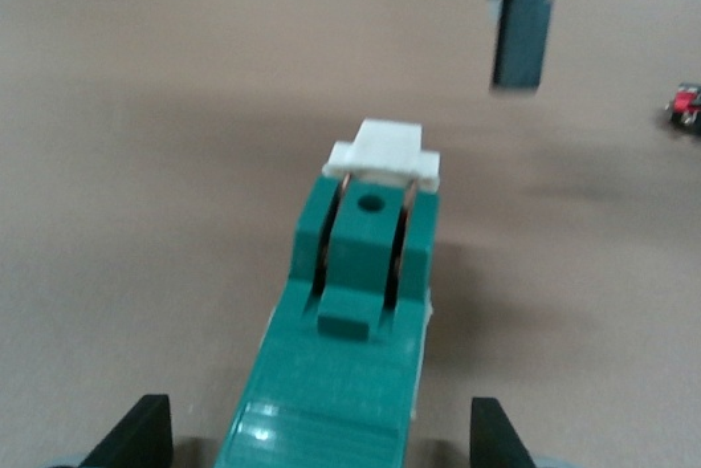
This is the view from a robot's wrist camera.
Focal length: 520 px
Before approaching the switch near 343,361, the arm must first move one centimetre right and three centimetres up.
As shown by the wrist cam, the gripper reaches the toggle near 386,153 in aim by moving up.
The left/right displacement of the toggle near 386,153 relative to the tool tip is two centimetres right.
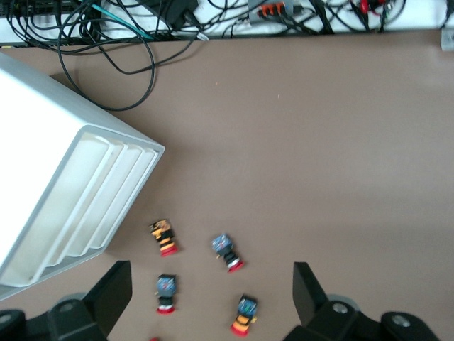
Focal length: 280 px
Before approaching the white rack near 70,192, the arm must first move twenty-two centimetres left and one centimetre up.
